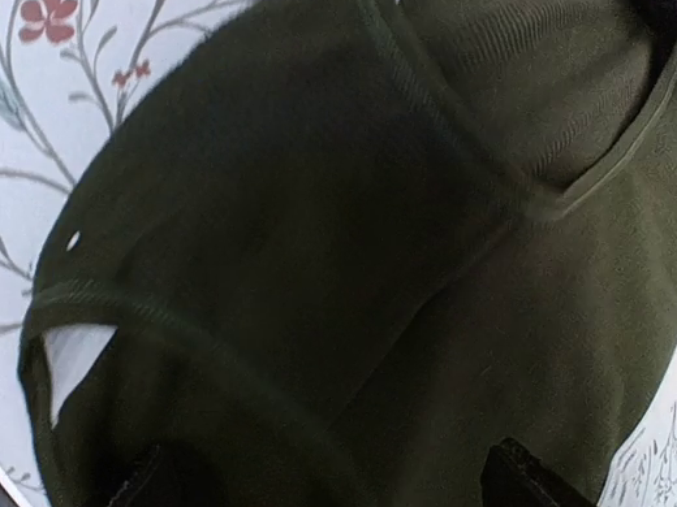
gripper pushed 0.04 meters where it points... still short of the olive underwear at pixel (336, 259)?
no
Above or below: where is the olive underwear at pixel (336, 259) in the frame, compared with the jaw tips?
above
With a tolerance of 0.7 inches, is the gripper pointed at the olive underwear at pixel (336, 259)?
no
